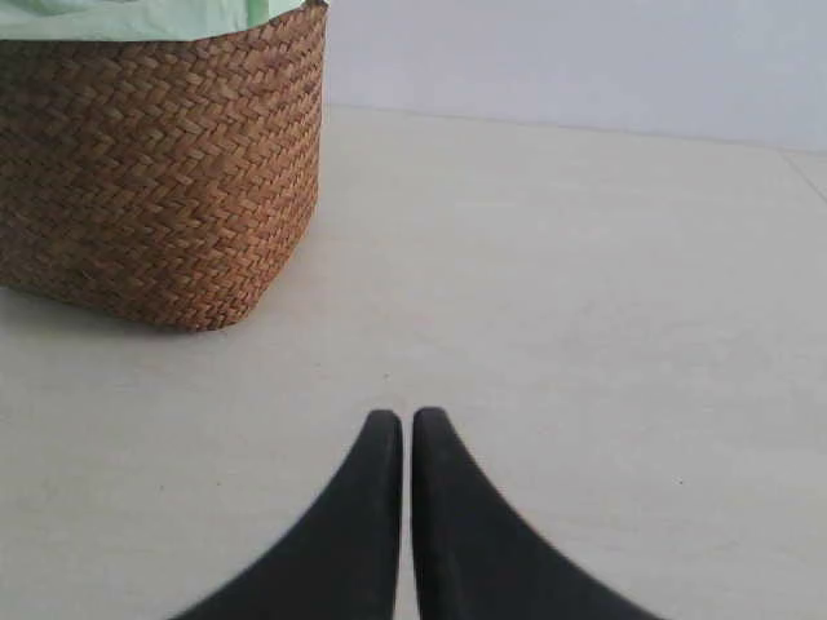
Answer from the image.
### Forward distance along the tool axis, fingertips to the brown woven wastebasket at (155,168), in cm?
19.3 cm

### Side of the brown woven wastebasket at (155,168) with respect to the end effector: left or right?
left

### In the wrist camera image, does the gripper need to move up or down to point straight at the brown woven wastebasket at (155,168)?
up

